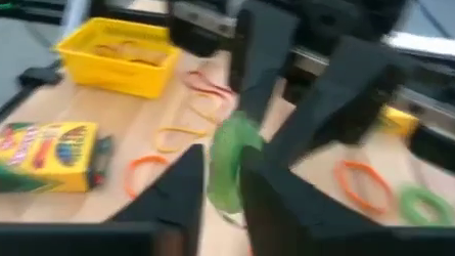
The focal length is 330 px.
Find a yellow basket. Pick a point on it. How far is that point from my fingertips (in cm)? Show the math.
Where the fingertips would meet: pixel (227, 156), depth ≈ 10.9 cm
Yellow basket: pixel (122, 76), depth ≈ 42.9 cm
Forward = object depth - fingertip depth = 42.9 - 10.9 = 32.0 cm
Right of the fingertips ≈ -10.5 cm
Down from the fingertips ≈ -4.9 cm
Distance = √(forward² + right² + down²) = √(32.0² + (-10.5)² + (-4.9)²) = 34.0 cm
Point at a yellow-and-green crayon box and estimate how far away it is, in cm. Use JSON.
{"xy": [45, 159], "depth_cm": 31.4}
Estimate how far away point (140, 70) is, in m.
0.415
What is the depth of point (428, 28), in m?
2.700
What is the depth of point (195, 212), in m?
0.071
